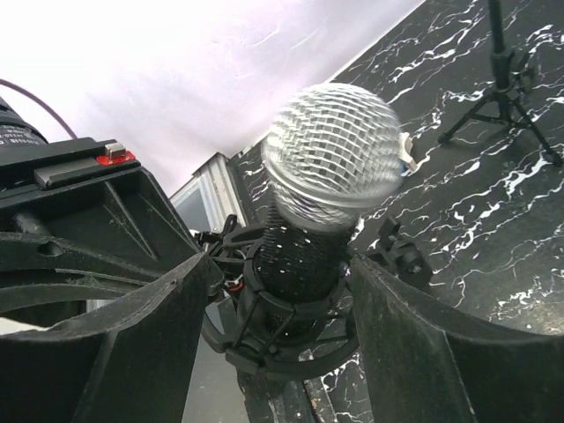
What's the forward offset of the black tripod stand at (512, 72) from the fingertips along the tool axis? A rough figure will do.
Ignoring sideways offset, the black tripod stand at (512, 72) is ahead of the fingertips along the tool axis by 12 inches.
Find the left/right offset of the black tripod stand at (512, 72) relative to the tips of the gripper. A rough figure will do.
The side-to-side move that centers the gripper on the black tripod stand at (512, 72) is 10 inches to the right.
